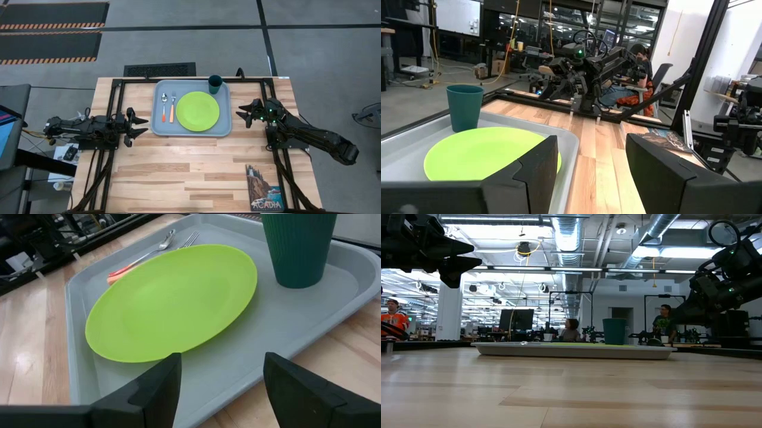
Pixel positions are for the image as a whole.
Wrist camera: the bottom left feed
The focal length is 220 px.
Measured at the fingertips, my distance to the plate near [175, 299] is 23.8 centimeters.
